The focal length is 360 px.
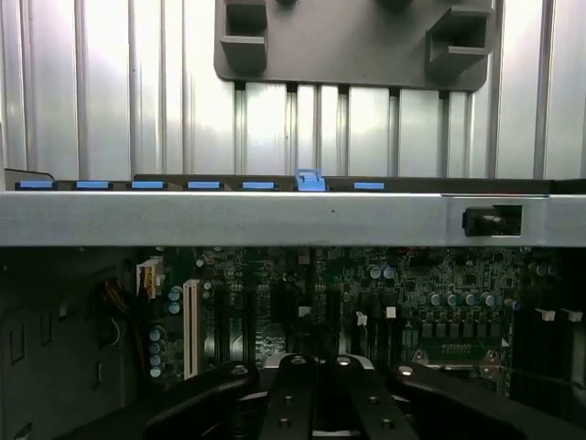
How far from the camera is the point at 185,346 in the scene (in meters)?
0.254

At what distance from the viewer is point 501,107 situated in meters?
0.281

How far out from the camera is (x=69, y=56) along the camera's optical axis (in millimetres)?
266

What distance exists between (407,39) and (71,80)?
25.5 cm

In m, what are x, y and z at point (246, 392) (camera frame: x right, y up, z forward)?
(-0.012, -0.046, 0.098)

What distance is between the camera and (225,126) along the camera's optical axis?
0.274m

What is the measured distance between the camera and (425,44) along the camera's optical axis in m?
0.273

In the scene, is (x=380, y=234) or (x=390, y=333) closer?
(x=380, y=234)

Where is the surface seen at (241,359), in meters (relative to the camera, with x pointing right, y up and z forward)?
(-0.038, -0.100, 0.266)

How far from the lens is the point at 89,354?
19.7 centimetres

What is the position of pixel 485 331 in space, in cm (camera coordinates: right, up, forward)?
(14.5, -8.0, 26.7)

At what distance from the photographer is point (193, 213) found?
0.111m

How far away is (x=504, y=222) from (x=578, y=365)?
0.243 m

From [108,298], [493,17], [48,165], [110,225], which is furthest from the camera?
[48,165]

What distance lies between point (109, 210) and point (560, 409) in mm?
344

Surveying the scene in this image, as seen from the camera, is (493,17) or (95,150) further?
(95,150)

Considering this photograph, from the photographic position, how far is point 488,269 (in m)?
0.269

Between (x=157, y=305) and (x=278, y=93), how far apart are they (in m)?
0.183

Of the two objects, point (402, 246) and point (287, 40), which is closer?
point (402, 246)

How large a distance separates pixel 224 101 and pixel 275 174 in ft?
0.221

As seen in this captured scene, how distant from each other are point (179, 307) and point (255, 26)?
204mm

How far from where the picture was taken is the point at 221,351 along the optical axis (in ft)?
0.869

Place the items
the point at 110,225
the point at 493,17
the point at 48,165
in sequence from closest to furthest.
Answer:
the point at 110,225 < the point at 493,17 < the point at 48,165
